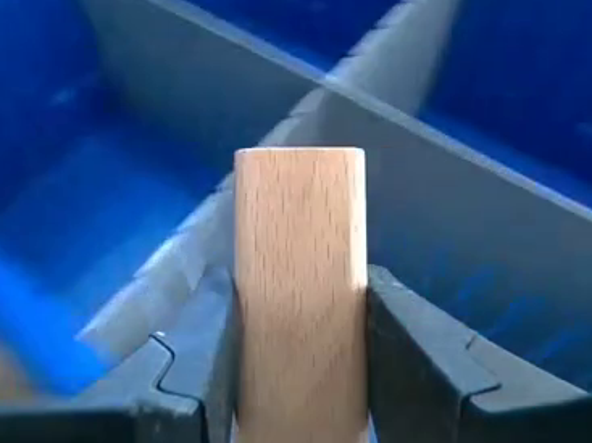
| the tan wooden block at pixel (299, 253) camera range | 10.1 centimeters |
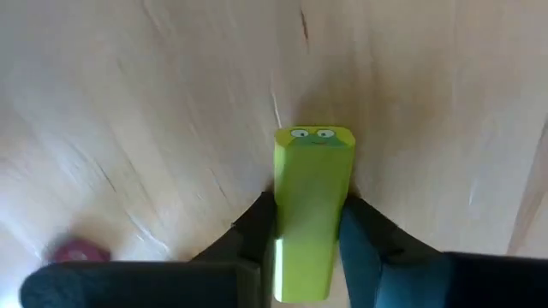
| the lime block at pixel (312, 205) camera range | 8.7 centimeters |
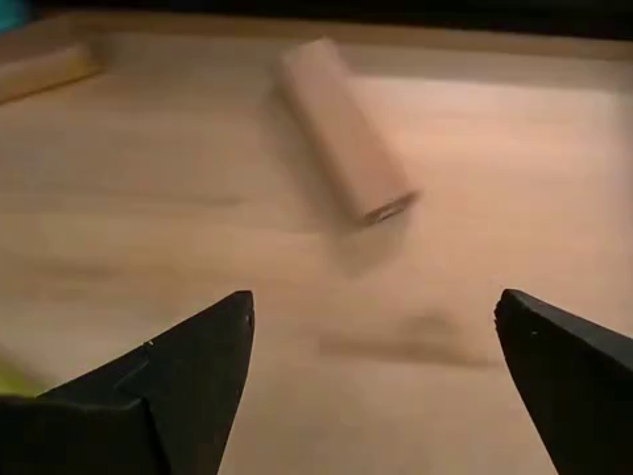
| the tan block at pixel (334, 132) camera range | 16.2 centimeters |
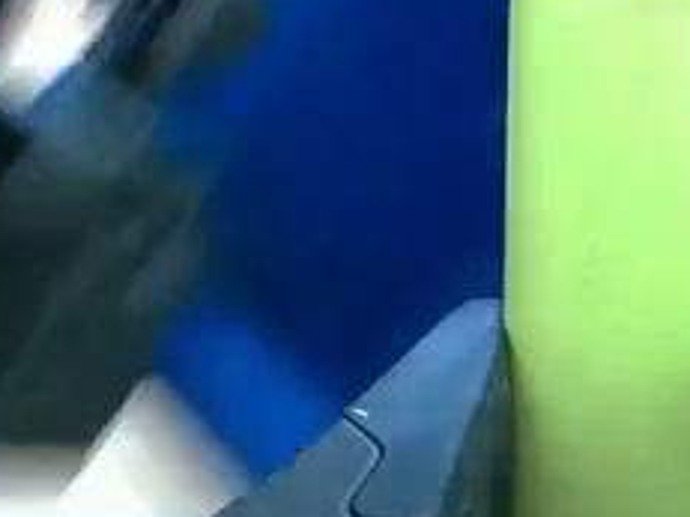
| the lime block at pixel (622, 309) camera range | 9.6 centimeters |
